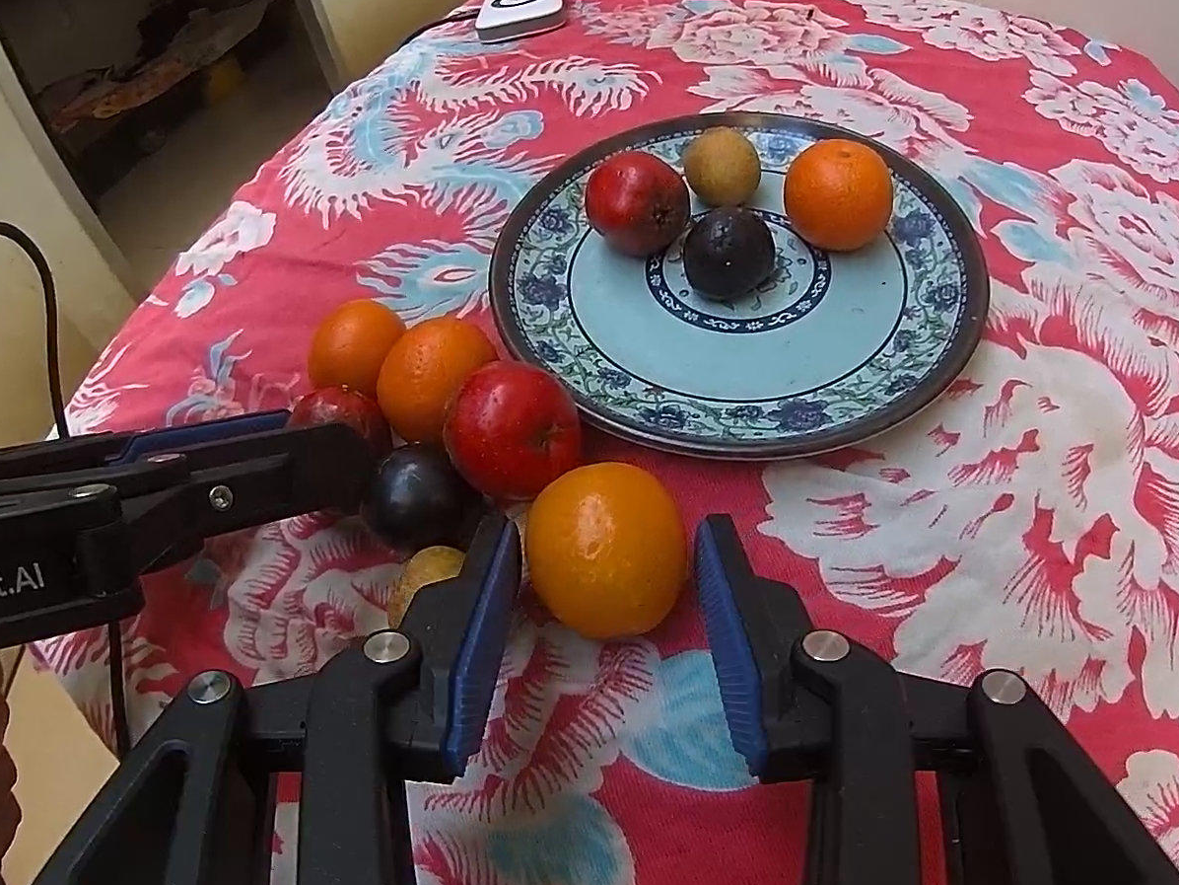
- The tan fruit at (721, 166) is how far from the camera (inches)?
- 7.3 inches
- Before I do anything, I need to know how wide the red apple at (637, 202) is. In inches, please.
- 1.3 inches
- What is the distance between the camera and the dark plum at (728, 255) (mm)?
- 162 millimetres
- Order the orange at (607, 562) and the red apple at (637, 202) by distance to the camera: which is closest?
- the orange
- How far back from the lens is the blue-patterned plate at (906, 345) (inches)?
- 5.9 inches
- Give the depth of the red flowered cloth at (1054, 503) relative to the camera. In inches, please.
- 4.7 inches
